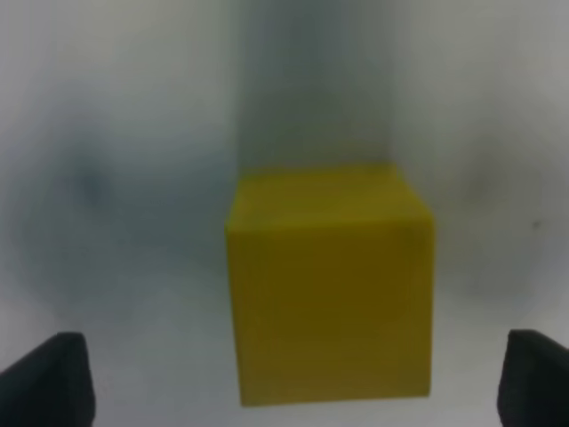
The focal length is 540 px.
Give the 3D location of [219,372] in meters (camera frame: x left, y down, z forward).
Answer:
(0.020, 0.045, 0.158)

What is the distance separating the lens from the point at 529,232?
0.477 ft

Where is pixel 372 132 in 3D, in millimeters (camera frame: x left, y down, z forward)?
(-21, -21, 137)

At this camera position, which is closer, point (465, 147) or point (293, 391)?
point (293, 391)

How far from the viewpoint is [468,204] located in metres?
0.143

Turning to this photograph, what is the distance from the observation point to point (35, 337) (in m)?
0.154

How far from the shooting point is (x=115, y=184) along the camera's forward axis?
14.0 centimetres

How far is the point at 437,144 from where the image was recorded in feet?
0.452

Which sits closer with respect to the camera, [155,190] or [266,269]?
[266,269]

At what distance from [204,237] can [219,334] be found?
30 mm

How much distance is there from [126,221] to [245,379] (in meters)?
0.056

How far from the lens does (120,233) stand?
5.69 inches

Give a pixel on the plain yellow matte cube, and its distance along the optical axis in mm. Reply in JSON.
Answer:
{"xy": [329, 285], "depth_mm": 107}

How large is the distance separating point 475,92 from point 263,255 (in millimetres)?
70

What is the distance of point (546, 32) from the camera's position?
13.0 cm

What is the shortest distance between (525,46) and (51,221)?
127 millimetres

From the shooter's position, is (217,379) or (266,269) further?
(217,379)

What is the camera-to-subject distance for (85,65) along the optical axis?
0.431 ft
